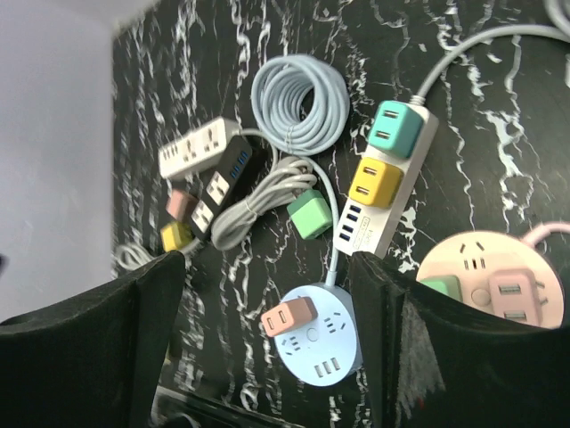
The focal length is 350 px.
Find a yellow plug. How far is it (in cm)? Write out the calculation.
Position in the image: (376, 183)
Edges: (366, 205), (384, 161)
Size in the image = √((384 − 366)² + (205 − 161)²) = 48 px
Actual size ≈ 4.0 cm
Depth = focal length × actual size ÷ size in the image = 350 × 4.0 ÷ 48 = 29.2 cm
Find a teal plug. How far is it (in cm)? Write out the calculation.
Position in the image: (395, 124)
Edges: (386, 153), (405, 104)
Size in the image = √((405 − 386)² + (153 − 104)²) = 53 px
Actual size ≈ 4.2 cm
Depth = focal length × actual size ÷ size in the image = 350 × 4.2 ÷ 53 = 27.7 cm
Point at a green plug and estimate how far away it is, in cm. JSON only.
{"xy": [311, 214], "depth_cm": 39.5}
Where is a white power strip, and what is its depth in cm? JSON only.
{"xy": [370, 234], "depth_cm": 34.6}
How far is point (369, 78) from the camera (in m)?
0.388
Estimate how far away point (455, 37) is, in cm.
33.4
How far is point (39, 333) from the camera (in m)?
0.060
